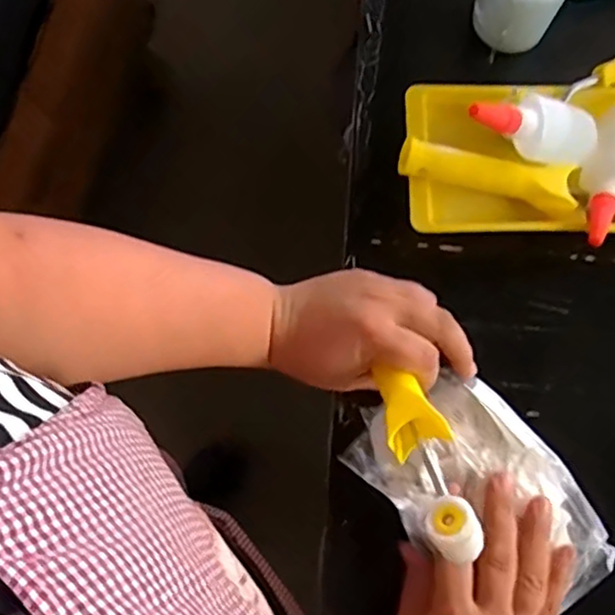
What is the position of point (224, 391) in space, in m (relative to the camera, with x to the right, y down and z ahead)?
(-0.159, 0.161, 1.260)

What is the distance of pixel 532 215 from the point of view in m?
0.497

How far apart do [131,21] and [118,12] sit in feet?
0.273

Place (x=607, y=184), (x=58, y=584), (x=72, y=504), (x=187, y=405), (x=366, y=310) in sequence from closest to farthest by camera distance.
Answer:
1. (x=58, y=584)
2. (x=72, y=504)
3. (x=366, y=310)
4. (x=607, y=184)
5. (x=187, y=405)

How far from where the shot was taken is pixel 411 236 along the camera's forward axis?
522 millimetres

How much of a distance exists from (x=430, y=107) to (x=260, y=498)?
37.40 inches

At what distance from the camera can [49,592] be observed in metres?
0.189

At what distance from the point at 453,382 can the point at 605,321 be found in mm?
160

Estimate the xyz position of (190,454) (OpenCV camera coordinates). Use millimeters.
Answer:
(-226, 284, 1273)

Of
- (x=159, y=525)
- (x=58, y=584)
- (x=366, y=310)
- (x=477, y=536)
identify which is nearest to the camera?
(x=58, y=584)

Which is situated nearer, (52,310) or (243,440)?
(52,310)

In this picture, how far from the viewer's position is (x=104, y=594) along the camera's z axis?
204 millimetres

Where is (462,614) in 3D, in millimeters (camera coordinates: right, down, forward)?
(91, 179, 382)

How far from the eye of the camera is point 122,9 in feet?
3.770

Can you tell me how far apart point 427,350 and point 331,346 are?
6.1 cm

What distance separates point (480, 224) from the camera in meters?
0.501

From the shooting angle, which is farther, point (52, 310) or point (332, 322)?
point (332, 322)

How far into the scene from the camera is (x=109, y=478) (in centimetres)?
24.2

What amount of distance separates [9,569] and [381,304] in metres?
0.282

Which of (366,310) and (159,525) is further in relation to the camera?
(366,310)

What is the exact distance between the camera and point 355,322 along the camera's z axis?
0.415 meters

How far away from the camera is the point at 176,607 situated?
22.6 centimetres

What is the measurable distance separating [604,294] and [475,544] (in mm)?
287
